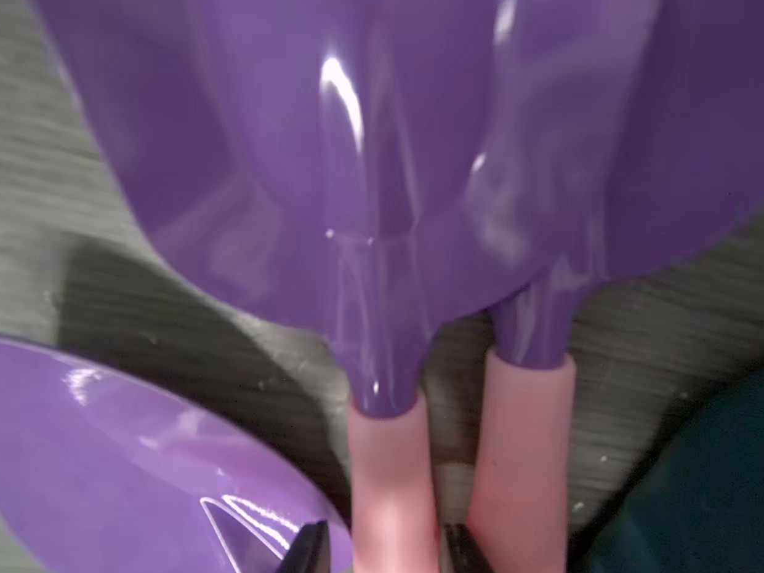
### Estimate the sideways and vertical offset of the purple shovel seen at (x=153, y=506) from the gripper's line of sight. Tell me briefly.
Shift 0.055 m to the left and 0.009 m up.

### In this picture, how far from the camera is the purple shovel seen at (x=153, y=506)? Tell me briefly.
0.094 m.

